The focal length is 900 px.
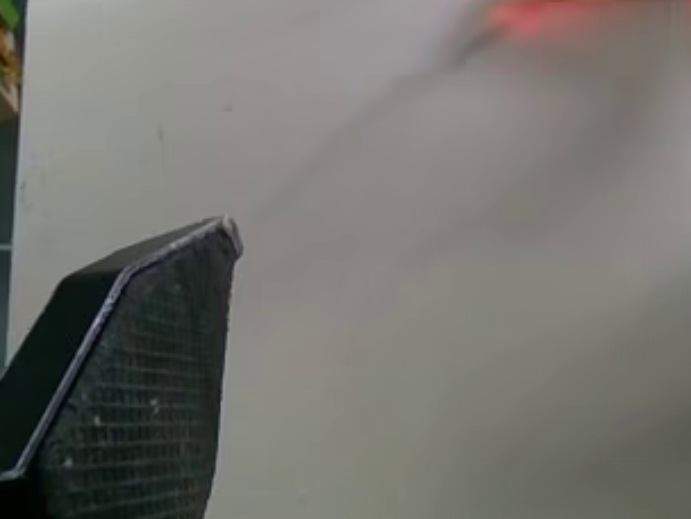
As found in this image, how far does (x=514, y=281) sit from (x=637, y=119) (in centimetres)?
7.8

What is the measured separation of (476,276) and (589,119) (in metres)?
0.075

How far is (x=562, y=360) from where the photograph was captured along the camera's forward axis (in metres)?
0.229

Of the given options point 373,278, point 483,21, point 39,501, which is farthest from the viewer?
point 483,21

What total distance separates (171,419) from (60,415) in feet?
0.059

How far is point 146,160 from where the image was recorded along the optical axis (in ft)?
1.021

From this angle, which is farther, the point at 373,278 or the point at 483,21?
the point at 483,21

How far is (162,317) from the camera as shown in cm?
8.4

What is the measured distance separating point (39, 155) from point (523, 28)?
17.8 cm

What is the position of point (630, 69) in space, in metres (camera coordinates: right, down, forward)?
(0.099, -0.066, 0.299)

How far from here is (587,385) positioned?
22.3 cm

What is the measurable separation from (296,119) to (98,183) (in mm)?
69

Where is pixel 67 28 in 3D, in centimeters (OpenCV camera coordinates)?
(-11.3, -9.5, 37.4)

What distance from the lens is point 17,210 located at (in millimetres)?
312

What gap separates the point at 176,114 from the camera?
32.5 cm

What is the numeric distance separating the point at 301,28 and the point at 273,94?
39 mm

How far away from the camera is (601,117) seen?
0.286 metres

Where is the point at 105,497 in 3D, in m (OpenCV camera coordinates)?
(-0.018, 0.018, 0.072)

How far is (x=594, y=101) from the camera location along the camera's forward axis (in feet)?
0.957

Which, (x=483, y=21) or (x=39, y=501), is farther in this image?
(x=483, y=21)

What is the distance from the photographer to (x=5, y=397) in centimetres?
7.0

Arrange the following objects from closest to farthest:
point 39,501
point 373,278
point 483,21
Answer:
point 39,501, point 373,278, point 483,21

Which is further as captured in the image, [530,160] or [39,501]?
[530,160]
